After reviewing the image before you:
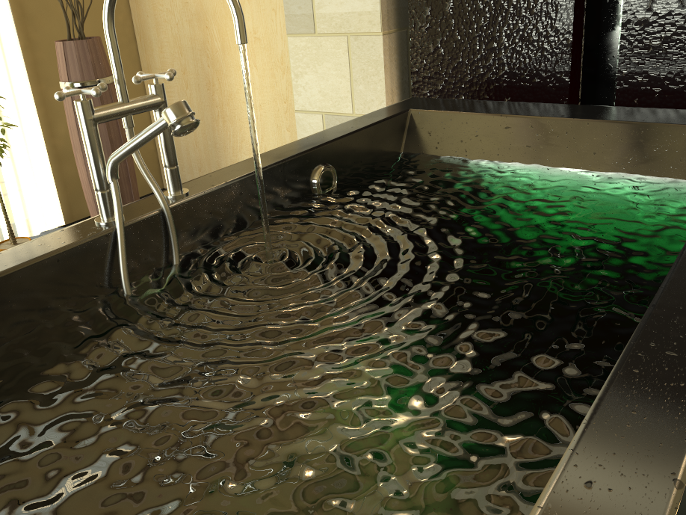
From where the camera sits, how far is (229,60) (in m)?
3.36

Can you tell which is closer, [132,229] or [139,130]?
[132,229]

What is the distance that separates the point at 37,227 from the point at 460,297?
9.49ft

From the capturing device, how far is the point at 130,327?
108 cm

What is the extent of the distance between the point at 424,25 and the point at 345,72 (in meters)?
0.39

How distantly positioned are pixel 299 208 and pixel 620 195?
2.39 feet

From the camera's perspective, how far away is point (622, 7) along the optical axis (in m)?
1.94

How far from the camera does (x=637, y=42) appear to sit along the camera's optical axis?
196 cm

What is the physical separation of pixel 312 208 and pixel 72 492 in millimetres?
940

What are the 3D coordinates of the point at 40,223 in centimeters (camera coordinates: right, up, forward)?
(-157, 18, 342)

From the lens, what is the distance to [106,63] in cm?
273

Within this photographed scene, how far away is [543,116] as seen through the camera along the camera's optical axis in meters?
1.75

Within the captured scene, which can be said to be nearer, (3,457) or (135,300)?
(3,457)

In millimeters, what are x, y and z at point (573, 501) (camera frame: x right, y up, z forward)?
(182, -192, 526)

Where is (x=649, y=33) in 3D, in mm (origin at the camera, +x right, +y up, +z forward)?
(895, 656, 1931)

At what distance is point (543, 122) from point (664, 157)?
31 cm

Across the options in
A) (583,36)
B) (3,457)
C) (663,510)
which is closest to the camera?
(663,510)

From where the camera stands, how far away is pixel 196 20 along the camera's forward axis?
3.38m

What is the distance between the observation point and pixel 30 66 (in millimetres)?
3254

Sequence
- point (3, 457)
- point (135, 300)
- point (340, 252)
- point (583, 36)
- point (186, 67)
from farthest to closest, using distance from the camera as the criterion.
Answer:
point (186, 67)
point (583, 36)
point (340, 252)
point (135, 300)
point (3, 457)

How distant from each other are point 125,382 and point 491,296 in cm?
59

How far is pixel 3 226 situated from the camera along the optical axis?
128 inches

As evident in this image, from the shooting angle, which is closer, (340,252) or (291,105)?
(340,252)
